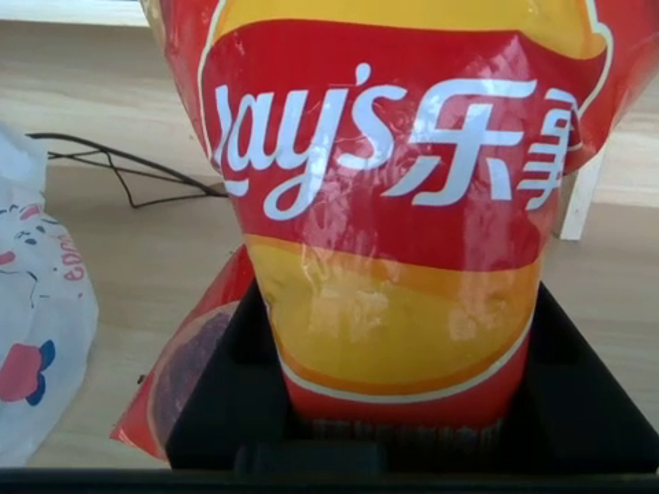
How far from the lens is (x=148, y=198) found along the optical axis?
47.2cm

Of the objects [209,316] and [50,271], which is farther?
[50,271]

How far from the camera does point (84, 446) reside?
211 mm

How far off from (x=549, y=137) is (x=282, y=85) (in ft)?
0.126

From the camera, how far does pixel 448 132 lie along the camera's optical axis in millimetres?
59

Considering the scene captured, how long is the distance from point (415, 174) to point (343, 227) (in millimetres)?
12

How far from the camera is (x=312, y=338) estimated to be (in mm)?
66

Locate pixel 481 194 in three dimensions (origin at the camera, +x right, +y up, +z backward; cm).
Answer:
(2.1, 0.7, -6.0)

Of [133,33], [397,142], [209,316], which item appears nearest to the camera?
[397,142]

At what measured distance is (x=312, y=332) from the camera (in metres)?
0.066

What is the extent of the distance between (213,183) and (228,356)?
1.501 ft

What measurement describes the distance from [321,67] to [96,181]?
50.8cm

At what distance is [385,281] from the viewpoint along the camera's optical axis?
0.062m

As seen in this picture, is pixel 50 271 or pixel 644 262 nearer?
pixel 50 271

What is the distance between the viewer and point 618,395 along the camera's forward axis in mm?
71

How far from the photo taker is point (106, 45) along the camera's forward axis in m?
0.478

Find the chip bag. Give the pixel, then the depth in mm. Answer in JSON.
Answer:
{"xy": [398, 205], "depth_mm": 61}

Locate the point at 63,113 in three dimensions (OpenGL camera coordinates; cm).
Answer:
(-30.1, 15.3, -52.9)
